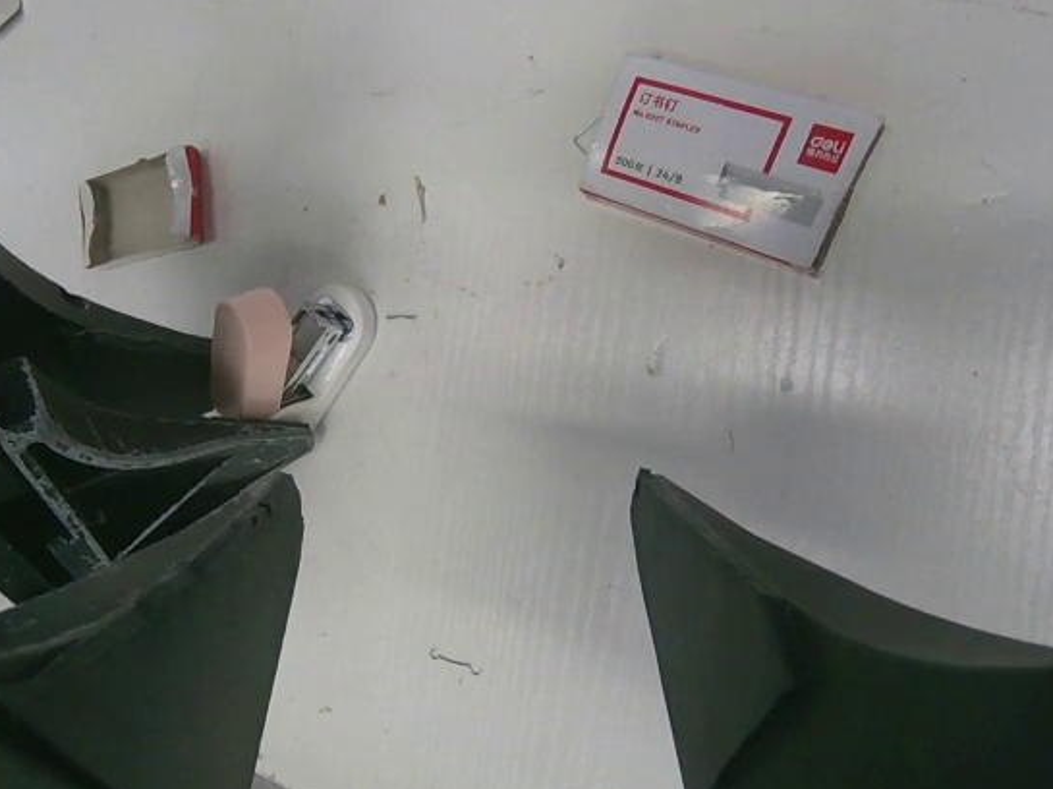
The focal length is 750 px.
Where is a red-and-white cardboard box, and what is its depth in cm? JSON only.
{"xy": [748, 165], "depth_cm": 19.0}
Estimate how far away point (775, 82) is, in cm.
19.7
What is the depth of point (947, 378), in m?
0.181
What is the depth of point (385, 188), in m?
0.262
